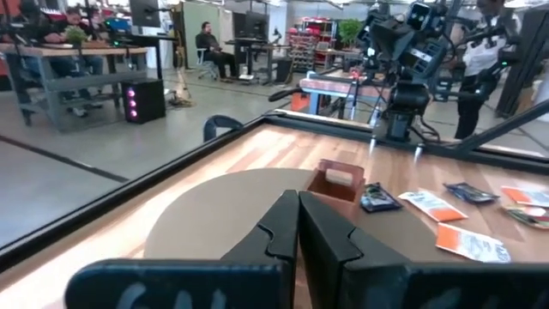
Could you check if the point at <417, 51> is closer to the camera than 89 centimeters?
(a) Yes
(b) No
a

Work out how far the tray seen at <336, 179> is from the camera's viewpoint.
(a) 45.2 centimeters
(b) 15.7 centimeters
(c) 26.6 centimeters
a

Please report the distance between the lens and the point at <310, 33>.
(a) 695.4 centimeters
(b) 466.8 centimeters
b

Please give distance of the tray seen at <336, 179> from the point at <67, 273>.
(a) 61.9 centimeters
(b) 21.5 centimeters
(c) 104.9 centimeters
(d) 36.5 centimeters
d

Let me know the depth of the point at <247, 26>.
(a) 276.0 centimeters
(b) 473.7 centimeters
b

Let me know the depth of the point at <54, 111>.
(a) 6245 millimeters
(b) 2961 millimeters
b

